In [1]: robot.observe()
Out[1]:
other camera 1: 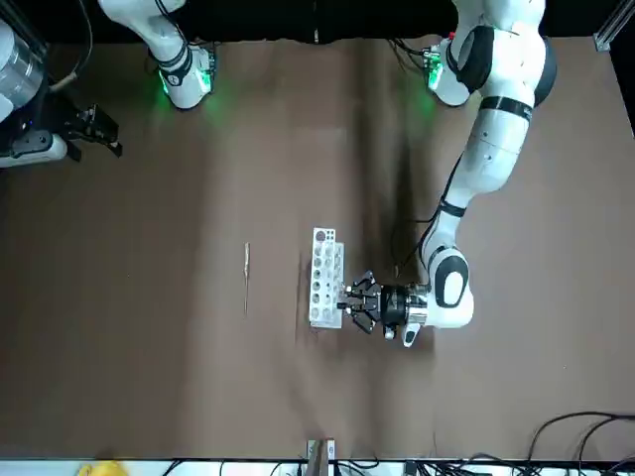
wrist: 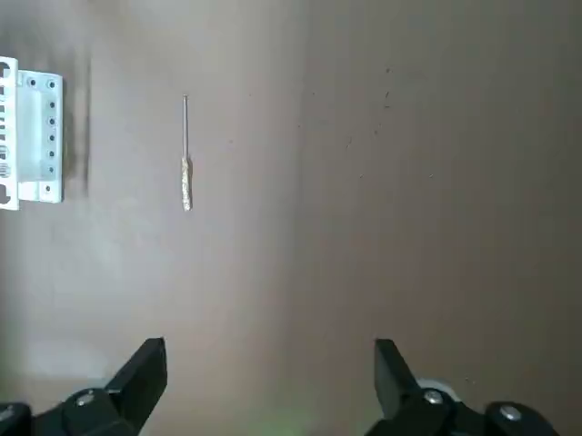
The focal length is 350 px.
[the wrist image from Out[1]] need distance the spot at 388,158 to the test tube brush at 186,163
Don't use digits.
Thirty-four centimetres.
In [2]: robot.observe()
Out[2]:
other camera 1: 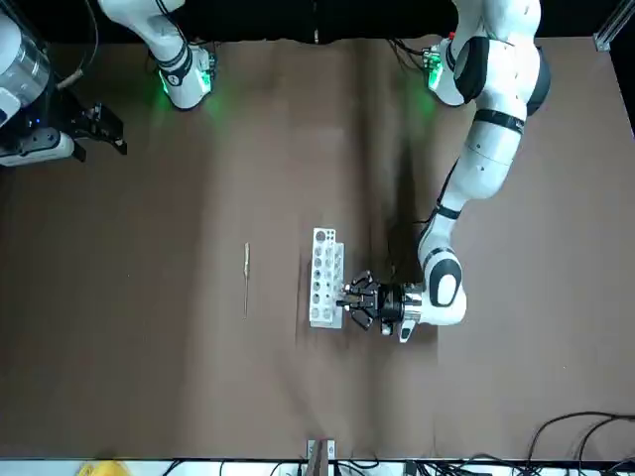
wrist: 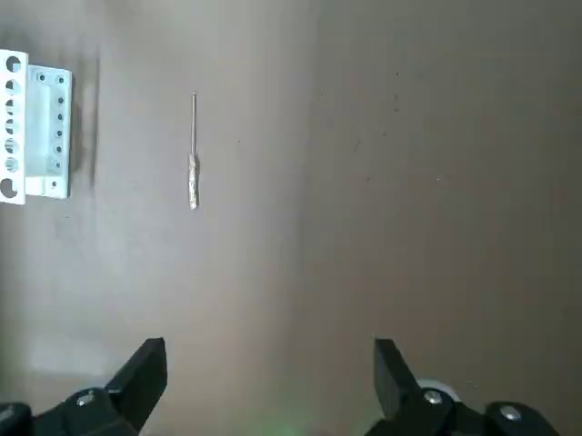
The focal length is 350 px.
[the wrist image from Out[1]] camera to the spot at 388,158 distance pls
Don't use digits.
Fifty-seven centimetres.
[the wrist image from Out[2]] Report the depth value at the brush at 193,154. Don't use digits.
Sixty centimetres.
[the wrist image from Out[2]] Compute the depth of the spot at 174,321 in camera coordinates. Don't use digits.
Sixty-four centimetres.
